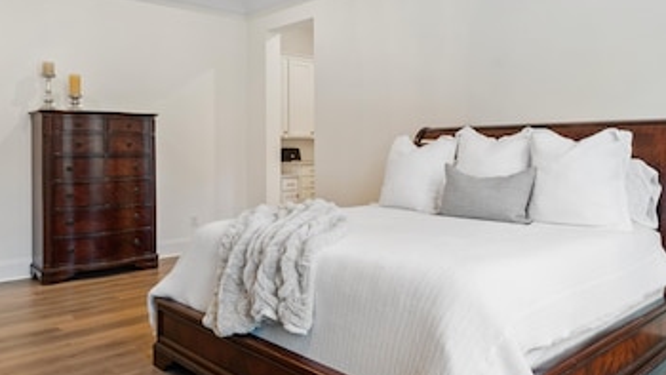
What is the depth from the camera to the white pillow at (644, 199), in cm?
272.5
